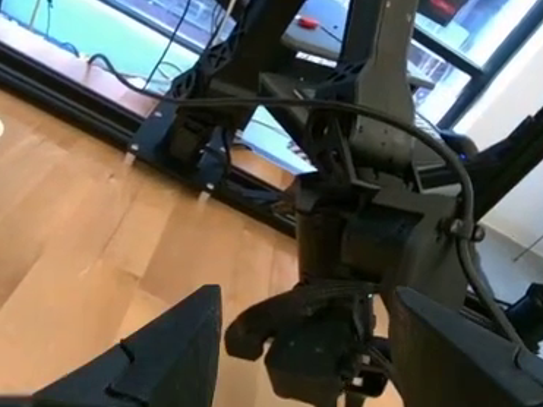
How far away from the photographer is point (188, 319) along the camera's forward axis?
3.29 inches

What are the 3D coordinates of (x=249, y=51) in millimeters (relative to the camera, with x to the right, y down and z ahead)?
(-25, -167, 532)

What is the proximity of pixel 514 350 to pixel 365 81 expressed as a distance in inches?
10.99

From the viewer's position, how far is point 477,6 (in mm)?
3150

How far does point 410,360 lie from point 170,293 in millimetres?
413

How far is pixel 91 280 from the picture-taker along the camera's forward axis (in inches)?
17.35

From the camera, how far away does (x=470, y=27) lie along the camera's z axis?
3225 mm

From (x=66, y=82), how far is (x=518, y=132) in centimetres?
57.6

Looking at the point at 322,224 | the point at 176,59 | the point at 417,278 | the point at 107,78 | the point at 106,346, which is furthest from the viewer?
the point at 176,59

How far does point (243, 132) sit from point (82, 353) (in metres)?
0.525

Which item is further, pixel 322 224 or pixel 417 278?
pixel 322 224

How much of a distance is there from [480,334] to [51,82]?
0.654 metres

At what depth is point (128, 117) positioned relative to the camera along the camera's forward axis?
25.20 inches

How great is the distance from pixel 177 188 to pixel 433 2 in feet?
2.961

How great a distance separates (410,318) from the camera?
9.1 centimetres

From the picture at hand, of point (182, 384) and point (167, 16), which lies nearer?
point (182, 384)

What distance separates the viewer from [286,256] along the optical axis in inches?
24.75

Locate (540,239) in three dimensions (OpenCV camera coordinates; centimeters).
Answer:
(209.3, 28.3, 371.6)

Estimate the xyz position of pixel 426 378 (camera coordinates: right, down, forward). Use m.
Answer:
(0.028, 0.032, 0.085)

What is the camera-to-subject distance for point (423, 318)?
87mm

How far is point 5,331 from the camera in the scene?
1.183ft

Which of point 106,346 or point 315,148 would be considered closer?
point 315,148

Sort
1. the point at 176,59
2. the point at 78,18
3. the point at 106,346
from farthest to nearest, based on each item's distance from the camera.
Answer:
the point at 176,59
the point at 78,18
the point at 106,346
